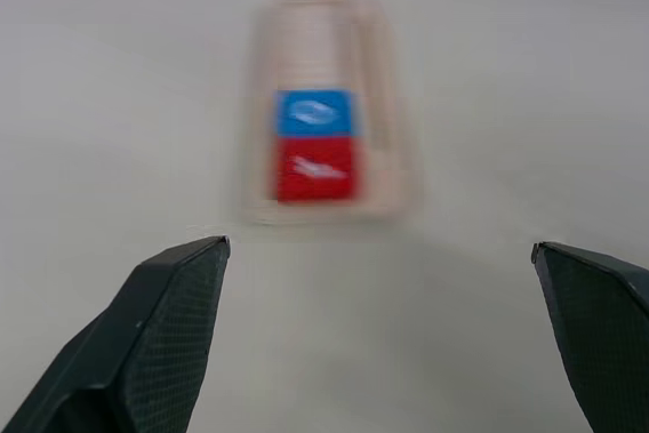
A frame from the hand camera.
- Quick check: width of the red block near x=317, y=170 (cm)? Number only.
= 3.4
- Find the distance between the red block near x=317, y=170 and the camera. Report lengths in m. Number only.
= 0.194
